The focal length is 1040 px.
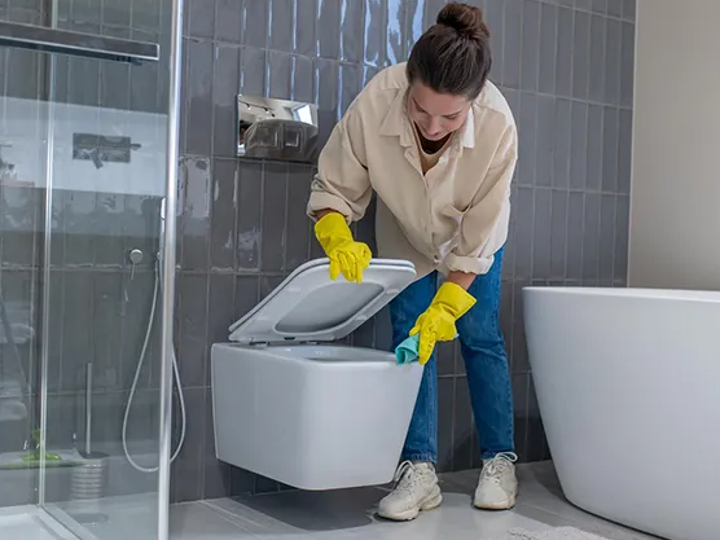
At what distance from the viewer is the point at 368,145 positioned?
2799 millimetres

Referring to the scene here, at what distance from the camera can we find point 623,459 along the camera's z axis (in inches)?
109

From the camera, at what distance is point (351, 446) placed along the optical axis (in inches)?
105

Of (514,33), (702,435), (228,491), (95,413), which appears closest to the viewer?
(95,413)

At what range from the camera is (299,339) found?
9.94ft

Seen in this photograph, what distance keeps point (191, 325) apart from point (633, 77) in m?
2.08

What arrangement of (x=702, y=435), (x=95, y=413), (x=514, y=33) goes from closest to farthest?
1. (x=95, y=413)
2. (x=702, y=435)
3. (x=514, y=33)

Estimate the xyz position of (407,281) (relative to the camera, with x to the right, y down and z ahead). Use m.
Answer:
(0.13, 0.03, 2.86)

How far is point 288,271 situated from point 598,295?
0.93m

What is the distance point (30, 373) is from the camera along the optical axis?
2168 mm

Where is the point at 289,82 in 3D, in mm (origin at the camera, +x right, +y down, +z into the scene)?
(-211, -562, 3113)

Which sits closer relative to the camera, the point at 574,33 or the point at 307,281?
the point at 307,281

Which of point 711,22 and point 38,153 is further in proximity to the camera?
point 711,22

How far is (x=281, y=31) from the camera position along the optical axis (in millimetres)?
3099

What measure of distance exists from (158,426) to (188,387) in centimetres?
82

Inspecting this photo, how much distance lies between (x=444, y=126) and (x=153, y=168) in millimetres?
837

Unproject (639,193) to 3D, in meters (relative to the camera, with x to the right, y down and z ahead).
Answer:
(1.07, -0.29, 3.99)

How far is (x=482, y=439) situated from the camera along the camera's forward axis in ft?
10.4

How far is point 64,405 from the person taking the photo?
7.04ft

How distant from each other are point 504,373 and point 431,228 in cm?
57

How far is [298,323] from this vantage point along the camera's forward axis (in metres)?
2.99

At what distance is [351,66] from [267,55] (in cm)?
30
